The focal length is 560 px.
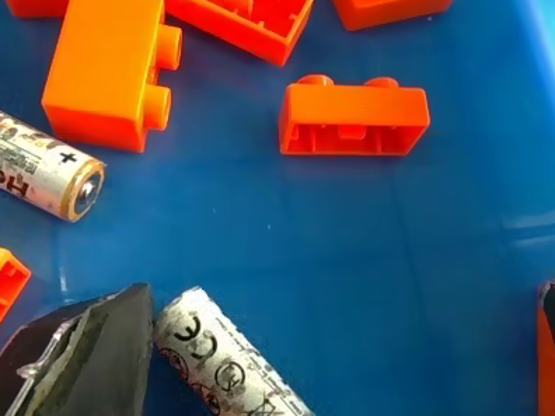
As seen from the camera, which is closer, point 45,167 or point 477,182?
point 45,167

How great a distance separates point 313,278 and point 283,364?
0.020 metres

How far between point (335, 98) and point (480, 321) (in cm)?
5.9

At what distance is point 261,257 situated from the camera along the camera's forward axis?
0.397 feet

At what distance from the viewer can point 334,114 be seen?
118 millimetres

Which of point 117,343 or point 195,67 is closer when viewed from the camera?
point 117,343

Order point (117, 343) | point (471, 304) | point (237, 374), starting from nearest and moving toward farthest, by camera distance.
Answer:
point (117, 343)
point (237, 374)
point (471, 304)

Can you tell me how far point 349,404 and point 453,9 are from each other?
0.105 meters

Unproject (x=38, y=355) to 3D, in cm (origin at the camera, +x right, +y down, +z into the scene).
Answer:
(-3.0, 1.8, 6.7)

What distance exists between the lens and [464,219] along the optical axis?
0.131 m

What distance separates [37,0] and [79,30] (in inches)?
0.78

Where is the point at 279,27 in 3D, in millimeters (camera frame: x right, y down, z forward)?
(1, -42, 131)

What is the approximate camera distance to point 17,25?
0.131m

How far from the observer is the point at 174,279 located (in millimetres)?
116

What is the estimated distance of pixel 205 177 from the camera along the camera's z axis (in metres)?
0.124

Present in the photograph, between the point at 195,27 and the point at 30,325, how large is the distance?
8.5 cm

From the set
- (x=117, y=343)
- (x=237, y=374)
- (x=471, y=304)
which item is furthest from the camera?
(x=471, y=304)

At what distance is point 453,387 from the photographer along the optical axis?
0.117 m

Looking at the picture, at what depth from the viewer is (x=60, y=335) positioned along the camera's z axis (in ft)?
0.233

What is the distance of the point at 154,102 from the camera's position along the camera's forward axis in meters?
0.115

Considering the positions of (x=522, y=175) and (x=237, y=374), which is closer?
(x=237, y=374)

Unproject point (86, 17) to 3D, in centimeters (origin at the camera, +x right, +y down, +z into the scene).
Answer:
(-3.9, -3.9, 11.7)

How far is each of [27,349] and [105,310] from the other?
1.3cm
